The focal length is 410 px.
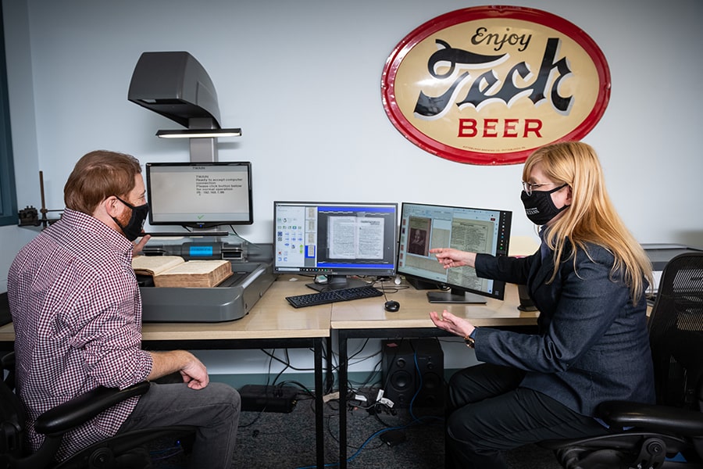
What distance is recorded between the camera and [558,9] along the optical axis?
225cm

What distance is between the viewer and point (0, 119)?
203 cm

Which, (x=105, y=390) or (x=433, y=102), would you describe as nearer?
(x=105, y=390)

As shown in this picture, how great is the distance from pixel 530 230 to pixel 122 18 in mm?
2575

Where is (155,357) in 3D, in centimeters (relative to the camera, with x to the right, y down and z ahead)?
(-58, 37, 121)

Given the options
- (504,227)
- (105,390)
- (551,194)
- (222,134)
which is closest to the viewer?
(105,390)

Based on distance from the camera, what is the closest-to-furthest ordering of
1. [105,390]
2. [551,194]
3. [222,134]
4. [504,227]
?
[105,390] → [551,194] → [504,227] → [222,134]

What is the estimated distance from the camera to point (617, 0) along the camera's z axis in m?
2.28

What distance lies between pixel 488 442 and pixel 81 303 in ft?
4.10

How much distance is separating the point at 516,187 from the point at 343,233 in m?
1.10

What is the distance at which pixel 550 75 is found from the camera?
2.28m

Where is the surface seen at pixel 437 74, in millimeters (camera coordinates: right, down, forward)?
(480, -889, 2254)

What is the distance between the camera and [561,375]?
1251 mm

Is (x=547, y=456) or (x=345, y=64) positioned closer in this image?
(x=547, y=456)

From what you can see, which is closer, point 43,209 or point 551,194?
point 551,194

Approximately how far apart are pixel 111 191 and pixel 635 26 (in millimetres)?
2783

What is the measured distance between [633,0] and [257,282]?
257 cm

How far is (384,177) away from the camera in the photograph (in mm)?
2350

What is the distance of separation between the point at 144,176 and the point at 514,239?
6.68 ft

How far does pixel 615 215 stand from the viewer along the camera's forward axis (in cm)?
127

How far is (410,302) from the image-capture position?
6.01 feet

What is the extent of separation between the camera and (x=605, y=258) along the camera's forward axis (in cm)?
115

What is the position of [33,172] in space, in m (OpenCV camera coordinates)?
(-1.73, -0.34, 2.21)
